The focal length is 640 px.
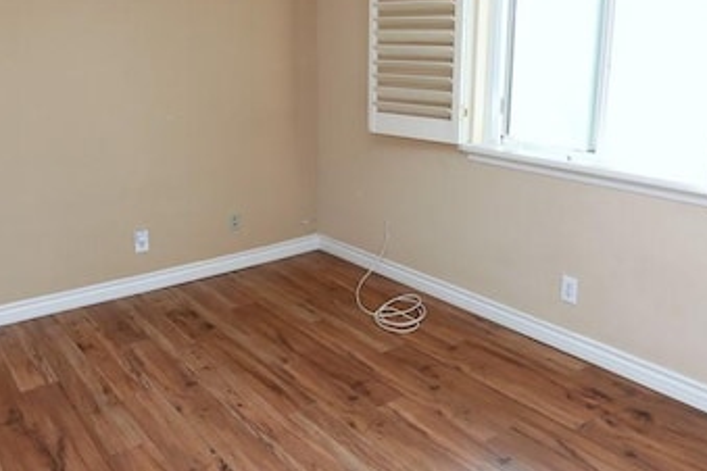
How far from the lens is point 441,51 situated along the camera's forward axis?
318 cm

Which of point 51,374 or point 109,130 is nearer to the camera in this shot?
point 51,374

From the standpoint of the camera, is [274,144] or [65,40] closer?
[65,40]

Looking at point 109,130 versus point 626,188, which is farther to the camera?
point 109,130

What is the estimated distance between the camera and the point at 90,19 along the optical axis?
3066 millimetres

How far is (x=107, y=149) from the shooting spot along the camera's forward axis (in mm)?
3284

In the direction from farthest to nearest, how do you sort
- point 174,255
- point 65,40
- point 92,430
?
point 174,255
point 65,40
point 92,430

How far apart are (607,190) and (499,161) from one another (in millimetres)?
558

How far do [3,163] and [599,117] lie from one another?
9.11 feet

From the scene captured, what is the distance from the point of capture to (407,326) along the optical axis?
3274 millimetres

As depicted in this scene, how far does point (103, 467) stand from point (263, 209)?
2.08 m

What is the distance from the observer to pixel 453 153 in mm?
3324

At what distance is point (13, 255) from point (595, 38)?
9.65 feet

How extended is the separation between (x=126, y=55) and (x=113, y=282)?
124 cm

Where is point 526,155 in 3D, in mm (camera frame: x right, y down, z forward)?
(795, -379, 2984)

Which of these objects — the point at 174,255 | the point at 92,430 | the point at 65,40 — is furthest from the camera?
the point at 174,255

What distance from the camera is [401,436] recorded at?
7.95 feet

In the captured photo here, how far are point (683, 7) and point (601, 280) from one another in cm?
115

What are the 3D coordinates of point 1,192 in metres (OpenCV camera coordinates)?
(-1.72, -0.21, 3.00)

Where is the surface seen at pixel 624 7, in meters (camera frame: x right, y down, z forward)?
(1.12, -0.95, 2.65)

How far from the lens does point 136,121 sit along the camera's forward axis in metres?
3.35

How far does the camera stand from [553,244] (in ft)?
9.75

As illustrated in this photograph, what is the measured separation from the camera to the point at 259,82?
3791mm
